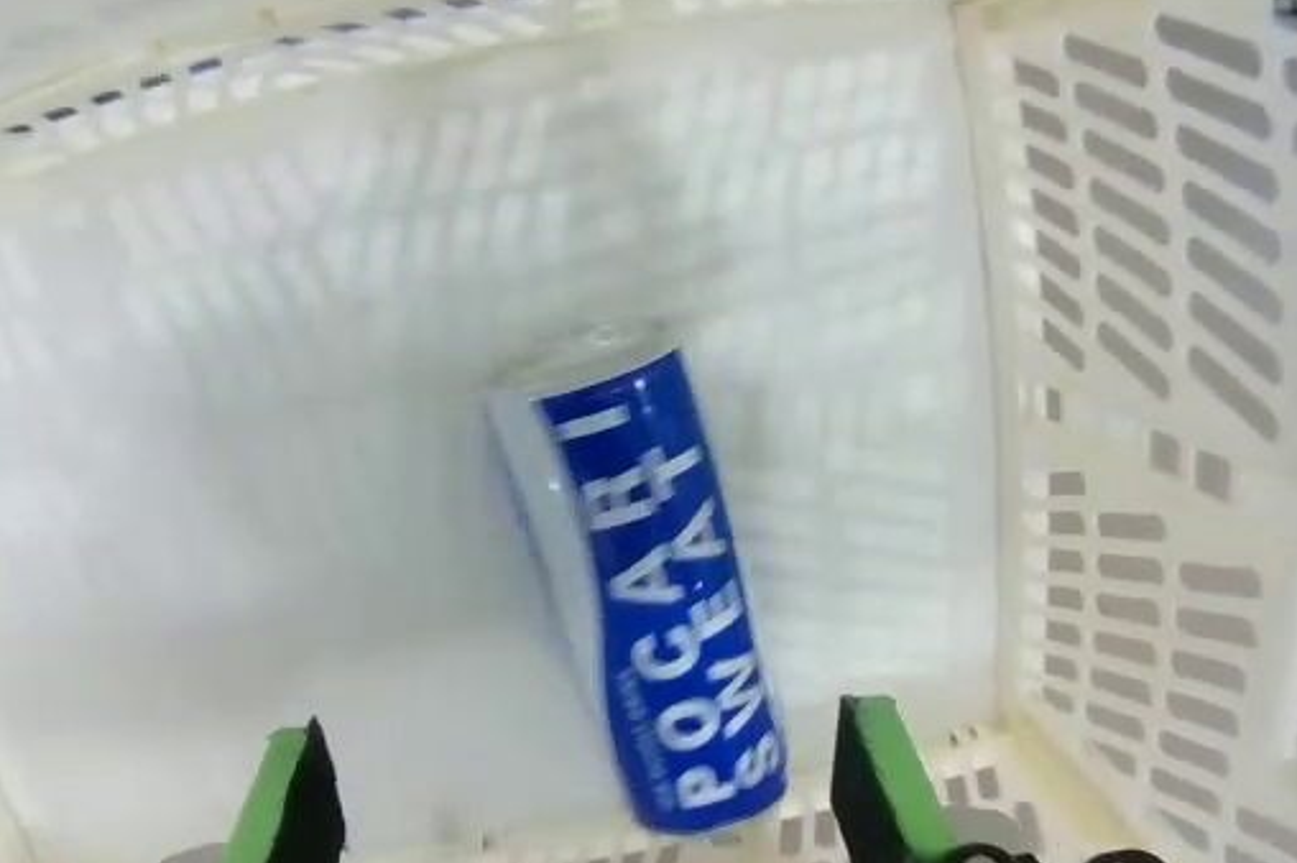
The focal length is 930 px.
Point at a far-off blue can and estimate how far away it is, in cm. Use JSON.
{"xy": [598, 430], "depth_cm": 19.9}
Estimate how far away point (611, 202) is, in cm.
23.5
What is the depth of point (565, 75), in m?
0.223
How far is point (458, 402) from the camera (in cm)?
25.0
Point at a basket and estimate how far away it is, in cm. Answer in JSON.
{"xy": [151, 200], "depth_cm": 22.9}
